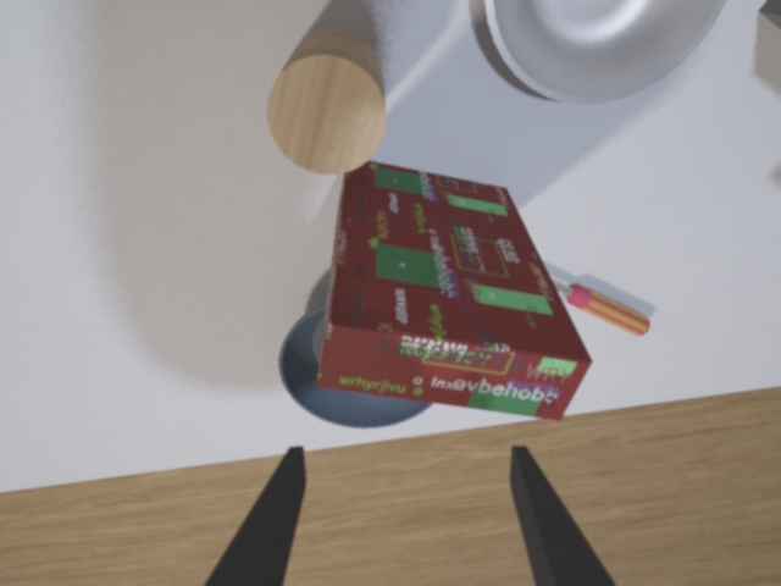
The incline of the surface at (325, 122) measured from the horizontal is 0 degrees.
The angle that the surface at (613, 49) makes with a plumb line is 50 degrees.
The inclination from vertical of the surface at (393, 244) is 0 degrees.
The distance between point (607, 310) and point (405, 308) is 183mm.
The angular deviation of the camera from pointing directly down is 34 degrees.
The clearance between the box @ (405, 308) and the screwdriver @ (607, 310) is 5mm.
